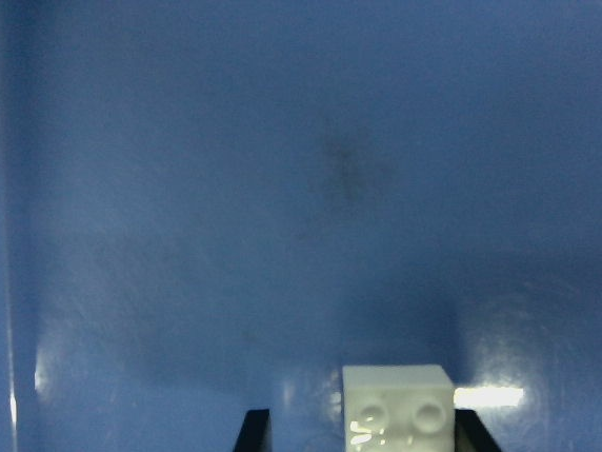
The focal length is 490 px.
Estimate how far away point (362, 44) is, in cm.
15.5
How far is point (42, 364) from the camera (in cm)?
16.8
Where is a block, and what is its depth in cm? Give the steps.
Position in the image: (400, 411)
Opposite edges: (346, 427), (454, 426)
Size in the image = sqrt((454 - 346)**2 + (427 - 426)**2) = 108 px
True size ~ 3.3 cm
Depth = focal length * true size / size in the image = 490 * 3.3 / 108 = 15.0 cm
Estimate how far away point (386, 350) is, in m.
0.17
